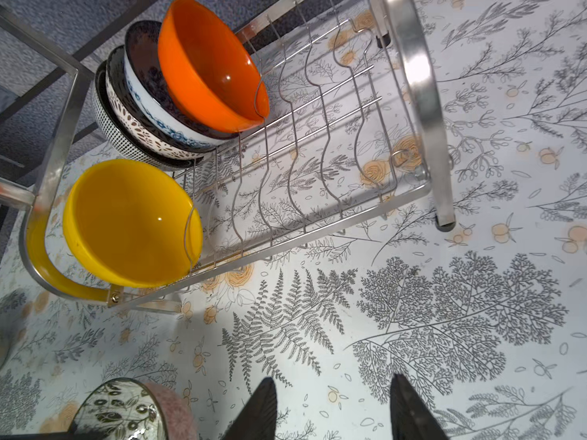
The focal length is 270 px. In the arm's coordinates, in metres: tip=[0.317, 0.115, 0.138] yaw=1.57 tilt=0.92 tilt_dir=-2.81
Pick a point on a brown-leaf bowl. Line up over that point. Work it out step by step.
Brown-leaf bowl: pixel (127, 119)
Going straight down, the gripper lands at: (397, 372)
Error right in the image ≈ -0.204 m
Error up in the image ≈ 0.195 m
Image right, in the arm's axes = (cos(yaw), sin(yaw)) = (cos(1.57), sin(1.57)) = (0.001, 1.000)
Image up, in the arm's axes = (-sin(yaw), cos(yaw)) = (-1.000, 0.001)
Move = error right × image right + error up × image up = -0.204 × (0.001, 1.000) + 0.195 × (-1.000, 0.001) = (-0.195, -0.204) m
New position = tip + move = (0.317, 0.115) + (-0.195, -0.204) = (0.122, -0.089) m
Distance to move = √((-0.195)² + (-0.204)²) = 0.282 m
Lined up already (within 0.02 m)? 0.282 ≥ 0.02, so no
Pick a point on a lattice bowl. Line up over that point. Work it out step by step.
Lattice bowl: pixel (104, 119)
Going straight down, the gripper lands at: (397, 372)
Error right in the image ≈ -0.227 m
Error up in the image ≈ 0.198 m
Image right, in the arm's axes = (cos(yaw), sin(yaw)) = (cos(1.57), sin(1.57)) = (0.001, 1.000)
Image up, in the arm's axes = (-sin(yaw), cos(yaw)) = (-1.000, 0.001)
Move = error right × image right + error up × image up = -0.227 × (0.001, 1.000) + 0.198 × (-1.000, 0.001) = (-0.198, -0.227) m
New position = tip + move = (0.317, 0.115) + (-0.198, -0.227) = (0.119, -0.112) m
Distance to move = √((-0.198)² + (-0.227)²) = 0.301 m
Lined up already (within 0.02 m)? 0.301 ≥ 0.02, so no
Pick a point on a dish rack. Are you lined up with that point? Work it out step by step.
Dish rack: pixel (419, 82)
Going straight down, the gripper lands at: (397, 372)
Error right in the image ≈ 0.044 m
Error up in the image ≈ 0.114 m
Image right, in the arm's axes = (cos(yaw), sin(yaw)) = (cos(1.57), sin(1.57)) = (0.001, 1.000)
Image up, in the arm's axes = (-sin(yaw), cos(yaw)) = (-1.000, 0.001)
Move = error right × image right + error up × image up = 0.044 × (0.001, 1.000) + 0.114 × (-1.000, 0.001) = (-0.114, 0.044) m
New position = tip + move = (0.317, 0.115) + (-0.114, 0.044) = (0.203, 0.159) m
Distance to move = √((-0.114)² + 0.044²) = 0.122 m
Lined up (within 0.02 m)? 0.122 ≥ 0.02, so no
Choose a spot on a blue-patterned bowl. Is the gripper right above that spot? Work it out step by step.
Blue-patterned bowl: pixel (151, 98)
Going straight down, the gripper lands at: (397, 372)
Error right in the image ≈ -0.167 m
Error up in the image ≈ 0.199 m
Image right, in the arm's axes = (cos(yaw), sin(yaw)) = (cos(1.57), sin(1.57)) = (0.001, 1.000)
Image up, in the arm's axes = (-sin(yaw), cos(yaw)) = (-1.000, 0.001)
Move = error right × image right + error up × image up = -0.167 × (0.001, 1.000) + 0.199 × (-1.000, 0.001) = (-0.199, -0.167) m
New position = tip + move = (0.317, 0.115) + (-0.199, -0.167) = (0.118, -0.052) m
Distance to move = √((-0.199)² + (-0.167)²) = 0.260 m
Lined up (within 0.02 m)? 0.260 ≥ 0.02, so no
